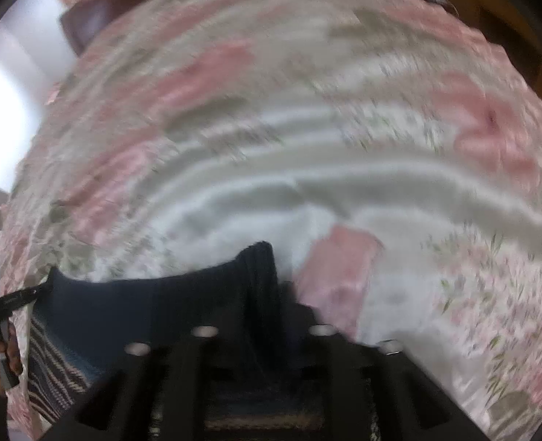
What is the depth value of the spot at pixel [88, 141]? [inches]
13.1 inches
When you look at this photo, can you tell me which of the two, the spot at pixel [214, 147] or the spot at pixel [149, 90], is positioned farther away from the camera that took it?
The spot at pixel [149, 90]
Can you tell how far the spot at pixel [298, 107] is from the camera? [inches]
6.8 inches
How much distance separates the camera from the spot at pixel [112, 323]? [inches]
6.1 inches
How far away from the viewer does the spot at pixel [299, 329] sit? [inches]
3.1 inches
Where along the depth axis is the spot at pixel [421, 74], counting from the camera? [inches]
6.2 inches
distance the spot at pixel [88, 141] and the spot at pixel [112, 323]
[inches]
15.6 inches
